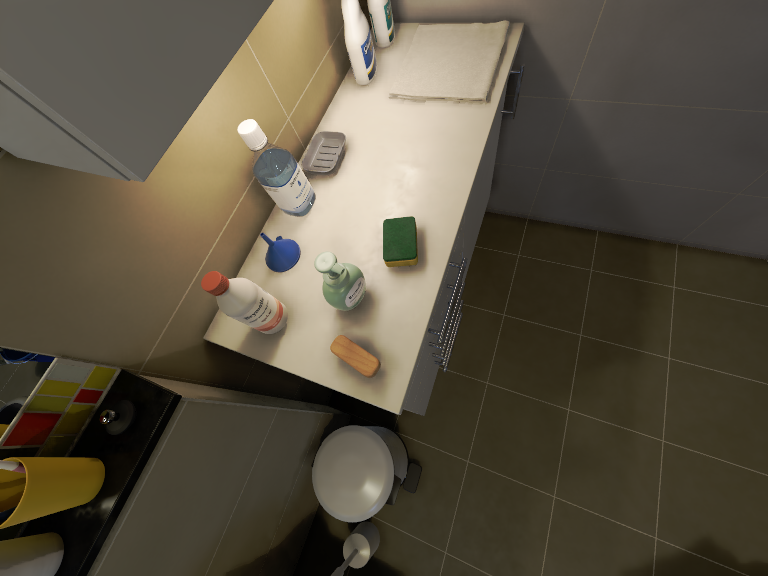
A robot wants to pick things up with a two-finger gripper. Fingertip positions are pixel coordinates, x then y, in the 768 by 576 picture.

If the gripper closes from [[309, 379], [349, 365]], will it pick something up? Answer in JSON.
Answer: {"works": false, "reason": "finger_hits_object"}

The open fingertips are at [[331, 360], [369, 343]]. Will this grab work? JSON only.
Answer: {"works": true}

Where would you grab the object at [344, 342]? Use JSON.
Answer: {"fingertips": [[348, 371], [367, 345]]}

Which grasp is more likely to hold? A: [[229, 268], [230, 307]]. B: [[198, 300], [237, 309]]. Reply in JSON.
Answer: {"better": "A", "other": "slips"}

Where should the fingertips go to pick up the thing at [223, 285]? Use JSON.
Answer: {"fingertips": [[211, 306], [226, 270]]}

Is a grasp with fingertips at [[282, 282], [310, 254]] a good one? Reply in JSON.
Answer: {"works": false, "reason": "misses"}

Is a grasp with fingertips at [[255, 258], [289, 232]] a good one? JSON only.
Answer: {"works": true}

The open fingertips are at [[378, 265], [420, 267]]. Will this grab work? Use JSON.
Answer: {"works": false, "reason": "off_balance"}

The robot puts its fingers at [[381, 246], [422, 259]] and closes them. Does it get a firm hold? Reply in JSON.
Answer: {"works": true}

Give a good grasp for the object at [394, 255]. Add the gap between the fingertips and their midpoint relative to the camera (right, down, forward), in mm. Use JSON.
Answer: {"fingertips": [[380, 246], [421, 242]], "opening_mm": 83, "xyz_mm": [34, -87, 653]}

